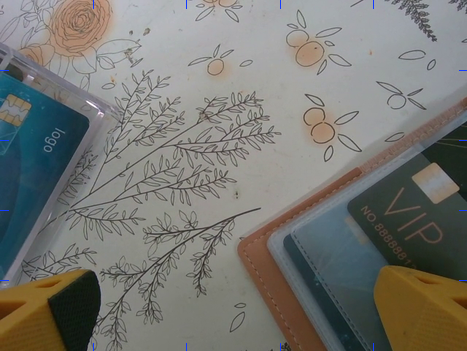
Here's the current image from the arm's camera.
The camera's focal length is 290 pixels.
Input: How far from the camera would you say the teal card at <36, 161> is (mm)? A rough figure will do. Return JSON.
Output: {"value_mm": 125}
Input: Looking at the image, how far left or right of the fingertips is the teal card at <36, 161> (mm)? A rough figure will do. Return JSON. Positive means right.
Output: {"right_mm": -88}
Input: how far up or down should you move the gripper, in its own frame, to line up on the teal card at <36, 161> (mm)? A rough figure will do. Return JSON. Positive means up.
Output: {"up_mm": 23}
